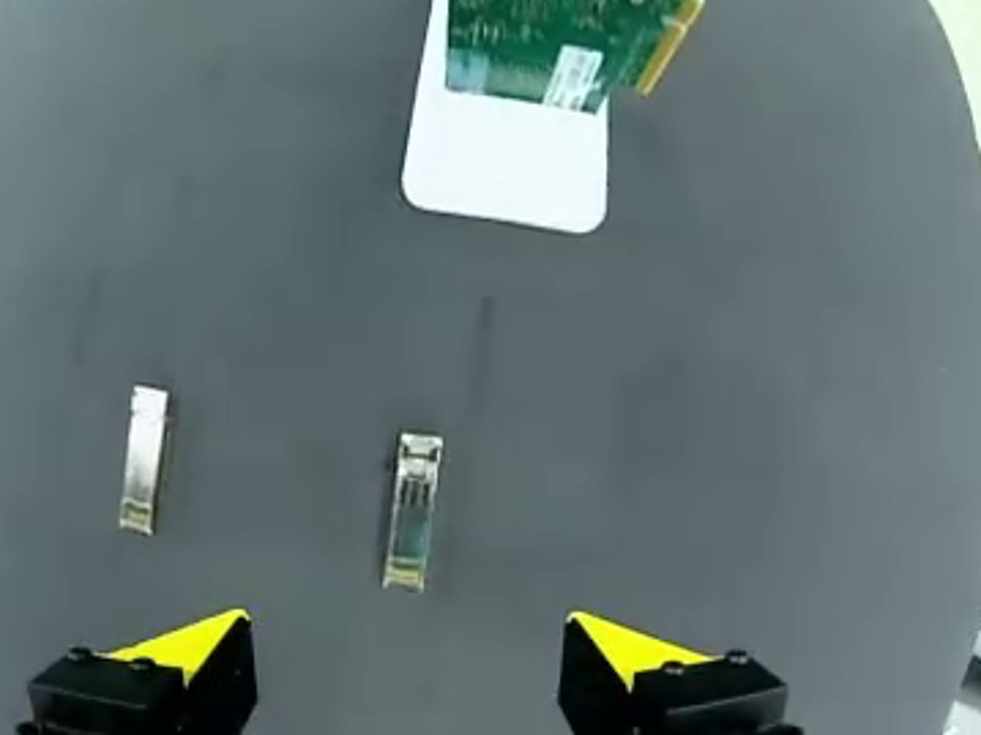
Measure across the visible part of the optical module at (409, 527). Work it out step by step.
Real size ≈ 5.8 cm
Opposite edges: (401, 586), (422, 432)
Apparent size = √((422 - 401)² + (586 - 432)²) = 155 px
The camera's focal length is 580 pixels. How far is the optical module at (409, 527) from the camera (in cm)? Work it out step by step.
Distance = focal length · real size / apparent size = 580 · 5.8 / 155 = 21.7 cm
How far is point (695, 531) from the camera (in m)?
0.209
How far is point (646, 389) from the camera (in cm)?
21.3
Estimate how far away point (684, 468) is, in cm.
21.1
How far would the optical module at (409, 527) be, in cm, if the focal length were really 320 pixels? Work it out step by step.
Distance = focal length · real size / apparent size = 320 · 5.8 / 155 = 12.0 cm
